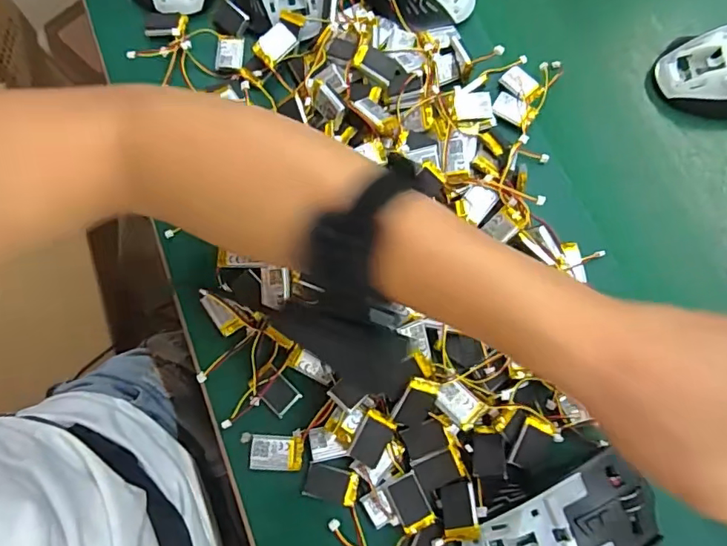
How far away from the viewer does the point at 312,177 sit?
0.715 feet

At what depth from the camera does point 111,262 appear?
1159 mm

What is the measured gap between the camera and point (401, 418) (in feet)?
1.027

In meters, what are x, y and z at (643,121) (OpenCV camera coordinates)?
(0.231, -0.125, 0.420)

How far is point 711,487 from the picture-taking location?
0.166m

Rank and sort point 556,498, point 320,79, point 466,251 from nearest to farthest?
point 466,251
point 556,498
point 320,79

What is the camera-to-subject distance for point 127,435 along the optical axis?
41.9 cm

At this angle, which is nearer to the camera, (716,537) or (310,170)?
(310,170)

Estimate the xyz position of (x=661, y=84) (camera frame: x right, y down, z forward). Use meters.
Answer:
(0.247, -0.156, 0.422)

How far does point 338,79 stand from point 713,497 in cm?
32.6

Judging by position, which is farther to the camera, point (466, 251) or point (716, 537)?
point (716, 537)

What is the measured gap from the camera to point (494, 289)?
194 mm

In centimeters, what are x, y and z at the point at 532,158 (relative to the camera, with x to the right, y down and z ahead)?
(12.8, -8.7, 38.6)

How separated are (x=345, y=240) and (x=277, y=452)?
0.555 ft

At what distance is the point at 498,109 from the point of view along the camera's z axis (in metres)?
0.398

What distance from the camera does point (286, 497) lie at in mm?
313

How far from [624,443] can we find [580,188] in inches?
10.24

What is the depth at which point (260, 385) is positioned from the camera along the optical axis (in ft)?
1.069

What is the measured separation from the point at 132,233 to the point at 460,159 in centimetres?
98.0

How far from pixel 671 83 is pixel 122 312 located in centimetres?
113.3

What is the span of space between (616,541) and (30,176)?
34.4 cm

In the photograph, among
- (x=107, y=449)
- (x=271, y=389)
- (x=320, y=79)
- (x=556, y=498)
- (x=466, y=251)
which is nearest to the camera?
(x=466, y=251)
